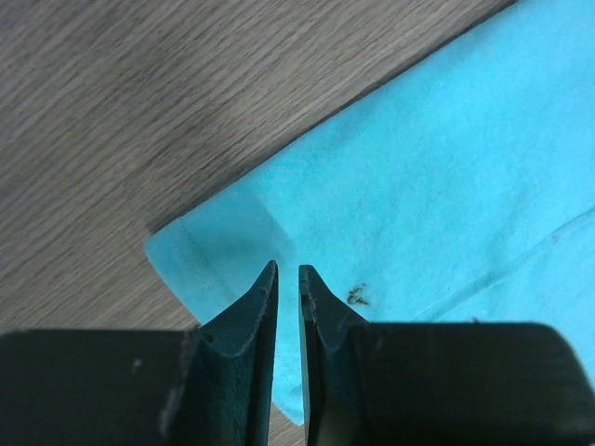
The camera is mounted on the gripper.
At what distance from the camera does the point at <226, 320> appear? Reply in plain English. The camera is separated from the point at <226, 320> by 8.7 cm.
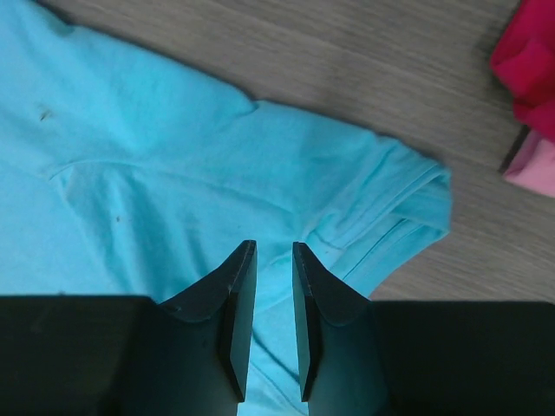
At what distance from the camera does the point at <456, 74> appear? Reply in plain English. The camera is separated from the point at <456, 74> by 18.5 cm.
